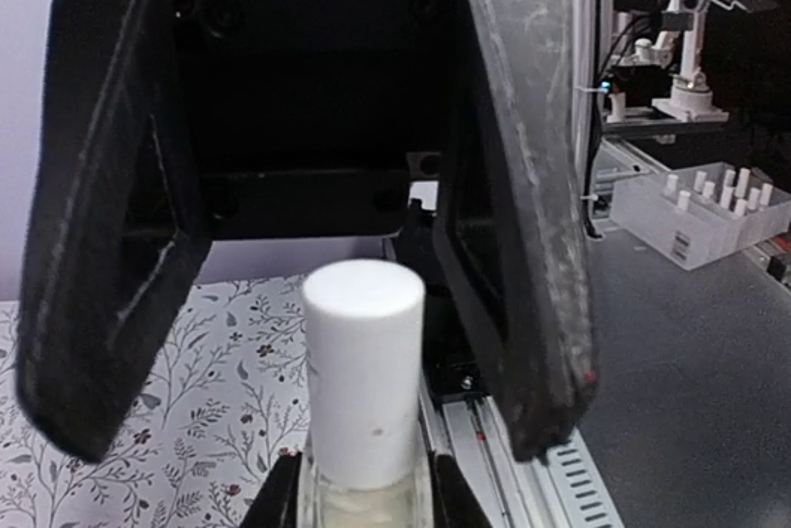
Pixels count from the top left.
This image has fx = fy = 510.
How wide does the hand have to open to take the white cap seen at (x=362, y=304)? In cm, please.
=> 1.4
